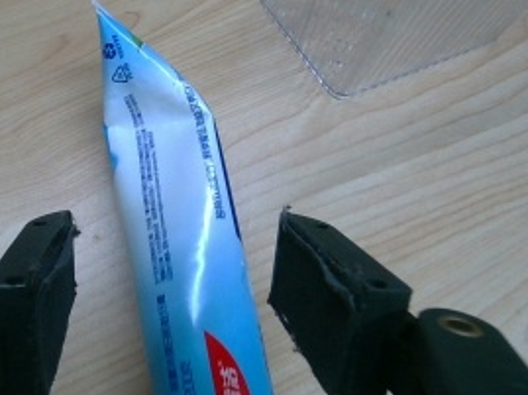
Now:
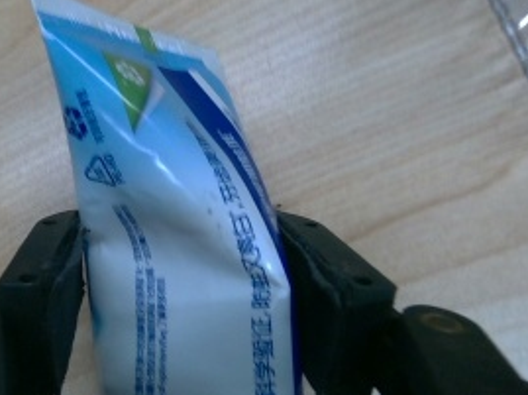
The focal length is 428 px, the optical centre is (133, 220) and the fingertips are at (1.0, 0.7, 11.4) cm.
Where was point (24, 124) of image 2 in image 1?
[56, 95]
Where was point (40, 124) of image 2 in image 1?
[66, 94]
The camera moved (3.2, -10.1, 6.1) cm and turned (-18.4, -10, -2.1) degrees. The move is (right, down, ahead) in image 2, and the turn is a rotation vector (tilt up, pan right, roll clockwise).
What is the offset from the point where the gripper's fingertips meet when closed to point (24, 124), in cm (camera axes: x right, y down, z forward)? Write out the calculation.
In image 1: (56, 95)
Lens distortion: small
Without the rotation = (56, 95) rotated by (18.4, 10, 2.1) degrees = (134, -74)
Disparity in y = -74 - 124 = -198 px
Pixels from centre = -74 - 220 = -294 px
Depth = (focal length · move down - pixels from centre · move ahead) / disparity = (428 · (-10.1) - (-294) · 6.1) / (-198) = (-4322.8 - (-1793.4)) / (-198) = -2529.4 / (-198) = 12.8 cm
Right of the camera = (x - centre x) · depth / focal length = (24 - 133) · 12.8 / 428 = -3.3 cm
Down from the camera = (y - centre y) · depth / focal length = (124 - 220) · 12.8 / 428 = -2.9 cm
From the fingertips = (right, down, depth) - fingertips = (-3.3, -2.9, 12.8) - (1.0, 0.7, 11.4) = (-4.3, -3.6, 1.4) cm
Between the fingers? no
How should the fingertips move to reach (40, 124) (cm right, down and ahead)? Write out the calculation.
In image 1: (66, 94)
Lens distortion: small
Without the rotation = (66, 94) rotated by (18.4, 10, 2.1) degrees = (145, -76)
Disparity in y = -76 - 124 = -200 px
Pixels from centre = -76 - 220 = -296 px
Depth = (focal length · move down - pixels from centre · move ahead) / disparity = (428 · (-10.1) - (-296) · 6.1) / (-200) = (-4322.8 - (-1805.6)) / (-200) = -2517.2 / (-200) = 12.6 cm
Right of the camera = (x - centre x) · depth / focal length = (40 - 133) · 12.6 / 428 = -2.7 cm
Down from the camera = (y - centre y) · depth / focal length = (124 - 220) · 12.6 / 428 = -2.8 cm
From the fingertips = (right, down, depth) - fingertips = (-2.7, -2.8, 12.6) - (1.0, 0.7, 11.4) = (-3.7, -3.5, 1.2) cm
Between the fingers? no
